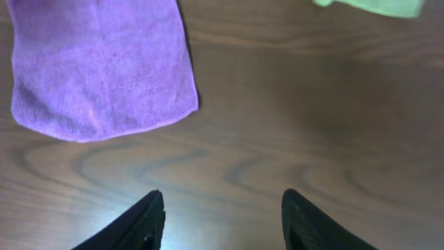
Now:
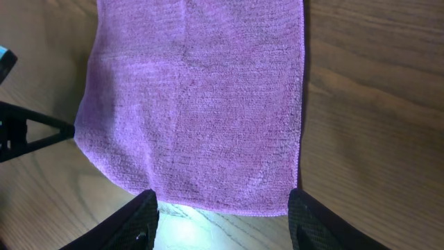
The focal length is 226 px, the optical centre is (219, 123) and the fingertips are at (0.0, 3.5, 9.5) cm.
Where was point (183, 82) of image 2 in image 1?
[107, 56]
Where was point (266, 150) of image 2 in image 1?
[174, 80]
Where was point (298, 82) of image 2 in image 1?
[183, 40]
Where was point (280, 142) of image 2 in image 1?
[181, 73]
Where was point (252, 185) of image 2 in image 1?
[171, 102]
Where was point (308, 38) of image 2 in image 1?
[182, 16]
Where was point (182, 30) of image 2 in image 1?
[96, 23]
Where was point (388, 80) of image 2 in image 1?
[228, 31]
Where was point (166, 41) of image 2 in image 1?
[85, 32]
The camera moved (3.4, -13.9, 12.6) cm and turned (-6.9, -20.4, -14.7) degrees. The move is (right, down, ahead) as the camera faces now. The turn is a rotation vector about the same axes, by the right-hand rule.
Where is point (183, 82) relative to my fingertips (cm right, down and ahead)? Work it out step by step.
Same point in image 1: (107, 56)
Lens distortion: small
With the camera's turn undone = (107, 56) rotated by (6.9, 20.4, 14.7) degrees = (214, 17)
Parallax in y = 17 - 82 = -65 px
Pixels from centre = 17 - 123 = -106 px
Depth = (focal length · move down - pixels from centre · move ahead) / parallax = (226 · (-13.9) - (-106) · 12.6) / (-65) = (-3141.4 - (-1335.6)) / (-65) = -1805.8 / (-65) = 27.8 cm
Right of the camera = (x - centre x) · depth / focal length = (183 - 219) · 27.8 / 226 = -4.4 cm
Down from the camera = (y - centre y) · depth / focal length = (82 - 123) · 27.8 / 226 = -5.0 cm
Offset = (right, down, depth) - fingertips = (-4.4, -5.0, 27.8) - (0.0, 3.5, 9.5) = (-4.4, -8.5, 18.3) cm
Would the fingertips close on that exact spot? no
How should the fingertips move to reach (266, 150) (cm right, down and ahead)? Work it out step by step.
Same point in image 1: (174, 80)
Lens distortion: small
With the camera's turn undone = (174, 80) rotated by (6.9, 20.4, 14.7) degrees = (271, 51)
Parallax in y = 51 - 150 = -99 px
Pixels from centre = 51 - 123 = -72 px
Depth = (focal length · move down - pixels from centre · move ahead) / parallax = (226 · (-13.9) - (-72) · 12.6) / (-99) = (-3141.4 - (-907.2)) / (-99) = -2234.2 / (-99) = 22.6 cm
Right of the camera = (x - centre x) · depth / focal length = (266 - 219) · 22.6 / 226 = 4.7 cm
Down from the camera = (y - centre y) · depth / focal length = (150 - 123) · 22.6 / 226 = 2.7 cm
Offset = (right, down, depth) - fingertips = (4.7, 2.7, 22.6) - (0.0, 3.5, 9.5) = (4.7, -0.8, 13.1) cm
Would the fingertips close on that exact spot? no
